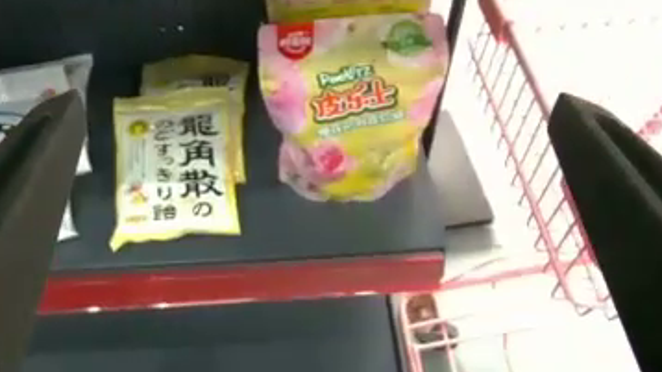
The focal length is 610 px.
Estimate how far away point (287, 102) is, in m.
0.557
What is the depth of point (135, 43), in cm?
74.6
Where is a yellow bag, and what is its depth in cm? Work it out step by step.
Position in the image: (178, 189)
Edges: (117, 171), (228, 163)
Span in pixels = √((228 - 117)² + (171 - 163)²) = 111 px
True span ≈ 11.8 cm
Depth = focal length × true span / span in pixels = 610 × 11.8 / 111 = 64.8 cm
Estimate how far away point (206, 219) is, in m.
0.612
